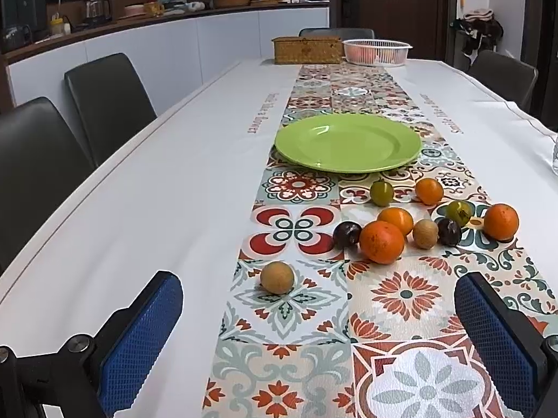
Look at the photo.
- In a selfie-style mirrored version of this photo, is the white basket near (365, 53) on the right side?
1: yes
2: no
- 2
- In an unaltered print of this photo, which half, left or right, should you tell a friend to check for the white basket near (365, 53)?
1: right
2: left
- 1
